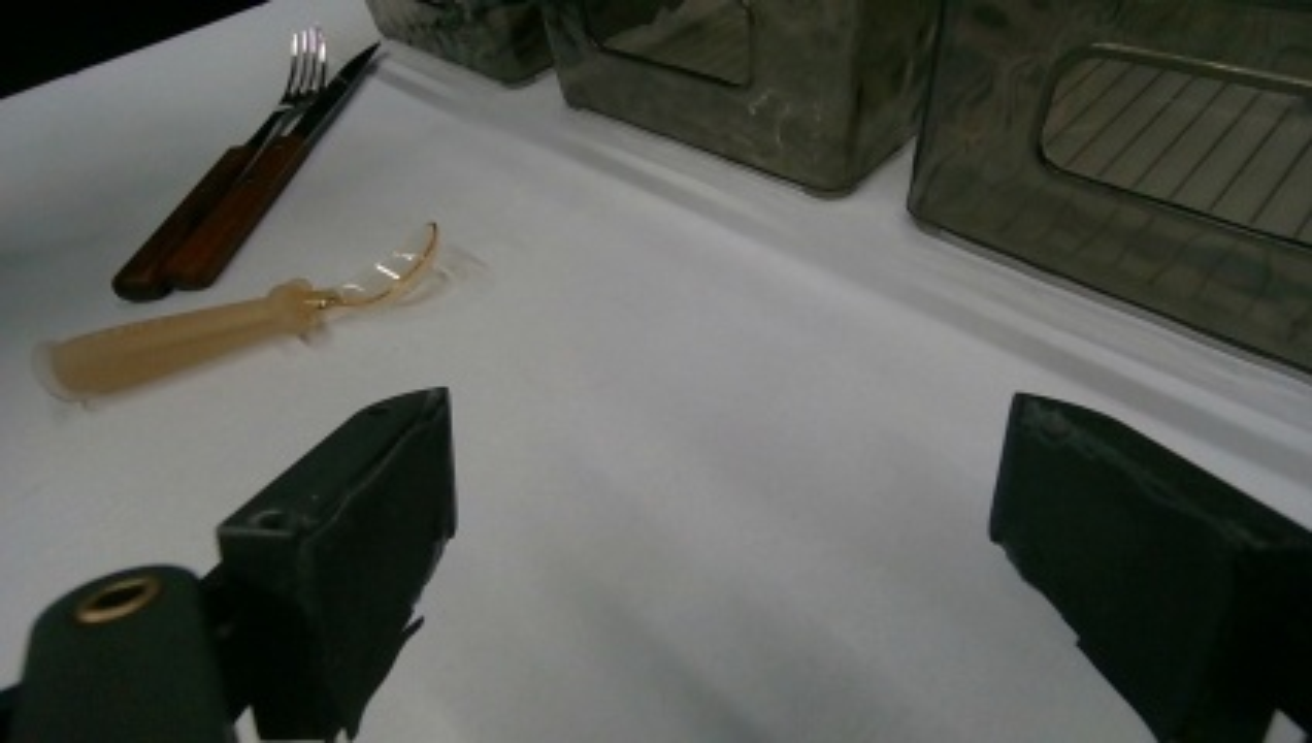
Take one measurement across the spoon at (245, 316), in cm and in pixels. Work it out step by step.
Actual size ~ 12.3 cm
Endpoints: (42, 381), (431, 258)
Size in the image = sqrt((431 - 42)**2 + (381 - 258)**2) = 408 px
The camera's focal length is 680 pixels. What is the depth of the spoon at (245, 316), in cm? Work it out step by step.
Depth = focal length * actual size / size in the image = 680 * 12.3 / 408 = 20.5 cm
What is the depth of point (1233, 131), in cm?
21.7
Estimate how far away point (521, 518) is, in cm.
16.2
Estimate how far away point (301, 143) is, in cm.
30.6
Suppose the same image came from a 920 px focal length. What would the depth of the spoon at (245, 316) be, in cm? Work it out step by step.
Depth = focal length * actual size / size in the image = 920 * 12.3 / 408 = 27.7 cm
